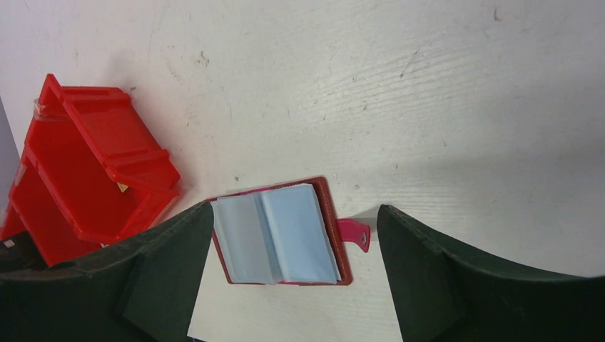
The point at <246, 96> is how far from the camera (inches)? 11.8 inches
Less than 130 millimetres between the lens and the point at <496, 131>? nope
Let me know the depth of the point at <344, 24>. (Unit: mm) 241 millimetres
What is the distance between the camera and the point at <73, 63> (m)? 0.433 metres
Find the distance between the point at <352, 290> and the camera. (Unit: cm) 28.8 centimetres
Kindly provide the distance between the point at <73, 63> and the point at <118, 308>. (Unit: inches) 19.4 inches
